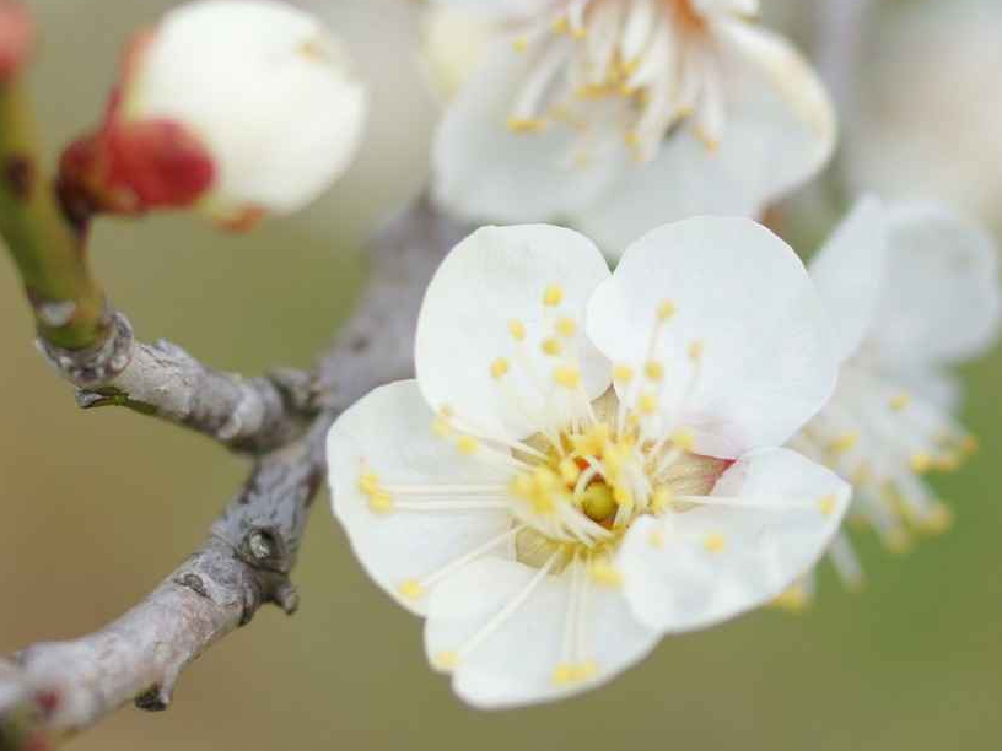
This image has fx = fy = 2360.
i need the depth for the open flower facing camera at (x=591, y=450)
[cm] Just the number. 10.2
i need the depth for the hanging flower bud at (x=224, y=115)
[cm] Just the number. 9.4
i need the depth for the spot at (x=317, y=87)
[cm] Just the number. 9.8
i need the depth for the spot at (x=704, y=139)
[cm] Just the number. 10.9
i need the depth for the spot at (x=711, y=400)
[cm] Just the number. 10.0
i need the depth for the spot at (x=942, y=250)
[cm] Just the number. 11.4
